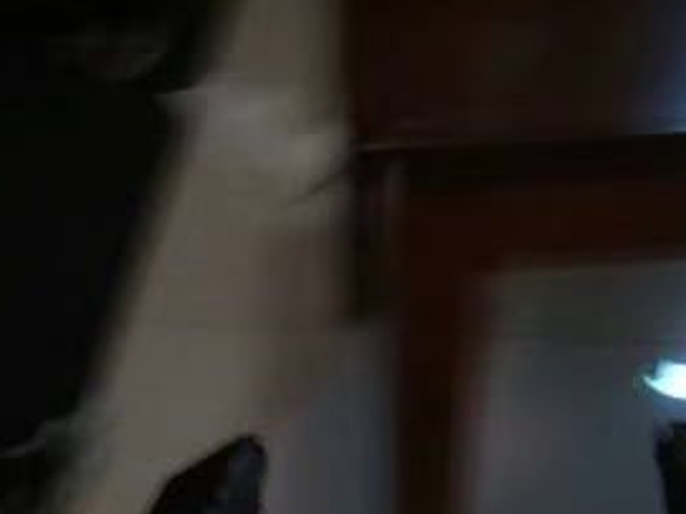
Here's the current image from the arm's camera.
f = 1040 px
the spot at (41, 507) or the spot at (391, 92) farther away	spot at (41, 507)
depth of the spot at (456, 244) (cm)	39
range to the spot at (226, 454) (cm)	11
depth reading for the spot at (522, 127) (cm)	36
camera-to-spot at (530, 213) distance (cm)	38
